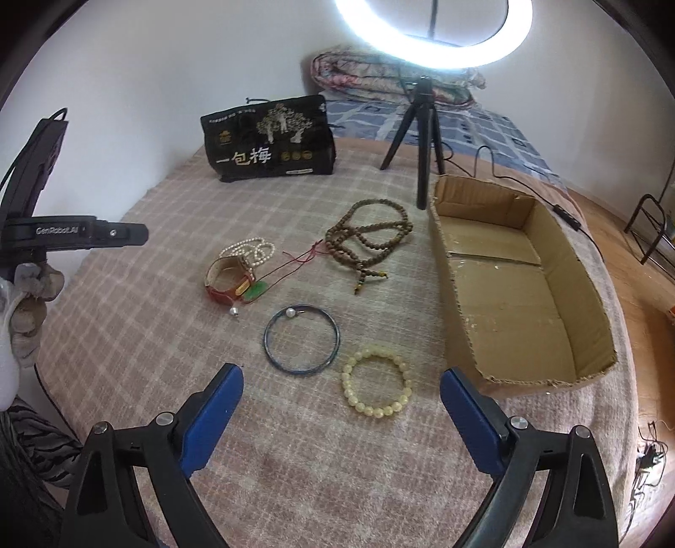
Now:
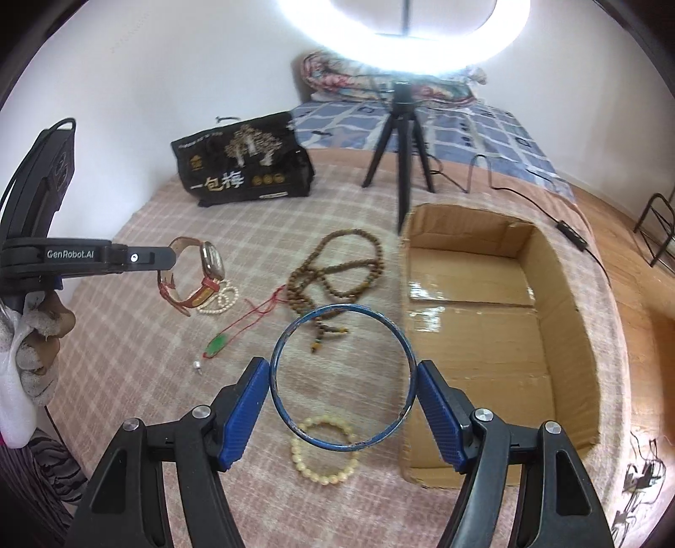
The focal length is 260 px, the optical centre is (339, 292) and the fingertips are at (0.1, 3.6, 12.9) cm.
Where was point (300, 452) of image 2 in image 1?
[351, 386]
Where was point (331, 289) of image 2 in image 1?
[367, 243]
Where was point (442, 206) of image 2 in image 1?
[459, 178]
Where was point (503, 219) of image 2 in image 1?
[510, 192]
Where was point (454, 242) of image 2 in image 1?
[469, 211]
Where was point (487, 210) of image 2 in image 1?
[496, 184]
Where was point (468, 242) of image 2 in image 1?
[481, 212]
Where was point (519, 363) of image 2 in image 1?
[534, 306]
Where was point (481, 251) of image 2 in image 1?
[491, 221]
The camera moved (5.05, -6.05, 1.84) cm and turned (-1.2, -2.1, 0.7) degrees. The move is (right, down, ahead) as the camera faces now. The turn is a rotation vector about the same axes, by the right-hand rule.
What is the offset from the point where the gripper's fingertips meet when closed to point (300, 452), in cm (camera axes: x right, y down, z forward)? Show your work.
In image 1: (351, 386)
Lens distortion: too large to triangulate
Depth ≈ 18.4 cm
Right of the camera ≈ -3.3 cm
Down from the camera ≈ 13.3 cm
Offset = (right, down, depth) - fingertips = (-3.3, 13.3, 18.4) - (0.1, 3.6, 12.9) = (-3.4, 9.7, 5.5) cm
Between the fingers? no
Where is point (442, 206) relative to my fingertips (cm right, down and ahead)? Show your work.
In image 1: (459, 178)
Lens distortion: too large to triangulate
Depth ≈ 25.6 cm
Right of the camera ≈ 11.2 cm
Down from the camera ≈ -9.4 cm
Offset = (right, down, depth) - fingertips = (11.2, -9.4, 25.6) - (0.1, 3.6, 12.9) = (11.1, -13.0, 12.7) cm
Between the fingers? no
